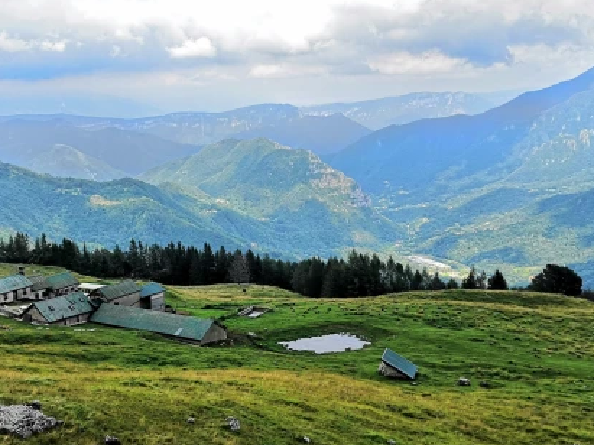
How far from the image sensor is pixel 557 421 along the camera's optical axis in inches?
1664

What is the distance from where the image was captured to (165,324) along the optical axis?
7002cm

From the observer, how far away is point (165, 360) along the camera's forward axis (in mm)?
52894

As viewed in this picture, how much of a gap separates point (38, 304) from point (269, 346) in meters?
31.1

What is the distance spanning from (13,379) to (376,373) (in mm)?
33878

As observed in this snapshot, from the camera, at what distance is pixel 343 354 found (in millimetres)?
63345

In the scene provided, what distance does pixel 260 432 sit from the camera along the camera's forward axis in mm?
27644

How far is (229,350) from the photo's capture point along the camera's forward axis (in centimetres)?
6240

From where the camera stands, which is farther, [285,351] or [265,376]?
[285,351]

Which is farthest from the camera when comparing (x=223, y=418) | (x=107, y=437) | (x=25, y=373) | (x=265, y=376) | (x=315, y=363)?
(x=315, y=363)

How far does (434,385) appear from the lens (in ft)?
172

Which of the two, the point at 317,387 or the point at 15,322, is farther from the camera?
the point at 15,322

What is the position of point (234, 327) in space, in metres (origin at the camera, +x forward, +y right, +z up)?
(77.66, -8.81, -14.86)

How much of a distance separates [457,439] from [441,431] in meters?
1.44

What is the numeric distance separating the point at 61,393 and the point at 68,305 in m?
49.5

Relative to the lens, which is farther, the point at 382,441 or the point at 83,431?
the point at 382,441

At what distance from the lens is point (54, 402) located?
25799mm

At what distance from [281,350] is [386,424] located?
33.0 metres

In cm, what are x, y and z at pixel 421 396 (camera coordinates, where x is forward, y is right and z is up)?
(4575, 962, -1396)

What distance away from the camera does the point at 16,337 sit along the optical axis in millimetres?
58022

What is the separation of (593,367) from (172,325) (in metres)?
47.1

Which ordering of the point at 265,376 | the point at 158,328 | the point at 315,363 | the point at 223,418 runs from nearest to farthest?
the point at 223,418 < the point at 265,376 < the point at 315,363 < the point at 158,328

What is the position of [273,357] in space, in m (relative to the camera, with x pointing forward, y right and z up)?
(60.42, -2.65, -14.75)
